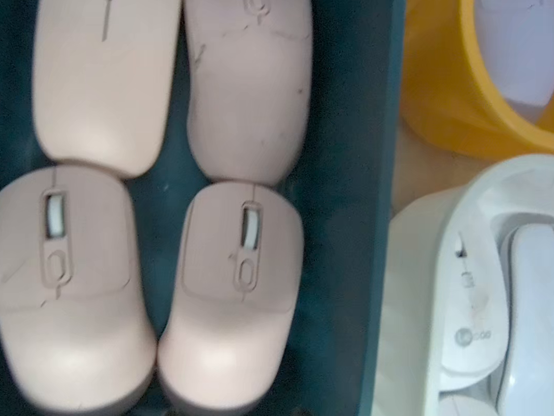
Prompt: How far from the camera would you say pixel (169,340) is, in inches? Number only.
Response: 5.7

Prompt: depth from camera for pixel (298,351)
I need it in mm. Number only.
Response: 174

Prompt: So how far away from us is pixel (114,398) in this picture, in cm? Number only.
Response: 13.6

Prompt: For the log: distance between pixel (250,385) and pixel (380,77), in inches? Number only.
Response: 5.0

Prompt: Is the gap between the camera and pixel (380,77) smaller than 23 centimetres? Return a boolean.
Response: true

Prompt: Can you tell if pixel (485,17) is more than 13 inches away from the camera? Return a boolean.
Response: false

